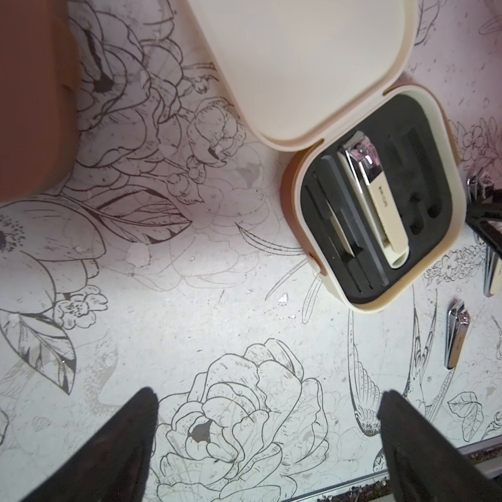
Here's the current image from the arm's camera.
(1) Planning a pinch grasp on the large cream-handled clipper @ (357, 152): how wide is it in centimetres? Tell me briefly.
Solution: It measures about 2.0 cm.
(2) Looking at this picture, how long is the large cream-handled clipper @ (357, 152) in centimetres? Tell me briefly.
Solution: Best guess, 8.4 cm.
